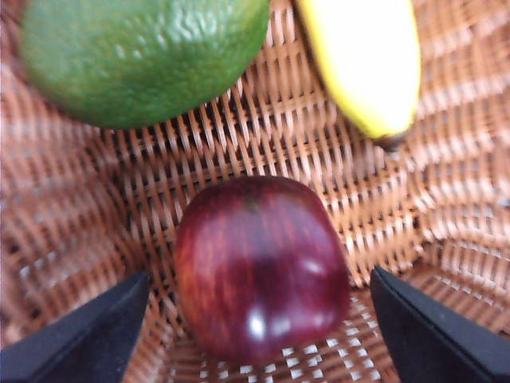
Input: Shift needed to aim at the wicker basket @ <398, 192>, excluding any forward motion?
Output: Move the gripper 6.4 cm to the right and 1.0 cm up.
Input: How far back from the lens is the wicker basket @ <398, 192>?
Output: Approximately 17.3 cm.
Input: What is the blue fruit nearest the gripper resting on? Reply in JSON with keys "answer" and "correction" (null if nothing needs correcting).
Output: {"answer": "a woven surface", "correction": "The fruit nearest the gripper is dark red, not blue."}
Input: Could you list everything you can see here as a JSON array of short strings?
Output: ["dark red round fruit", "green rounded fruit", "yellow banana-like fruit with a dark tip", "woven wicker basket", "two dark gripper fingers"]
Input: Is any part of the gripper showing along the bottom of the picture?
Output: Yes, two dark fingers.
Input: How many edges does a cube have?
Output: A cube has twelve edges.
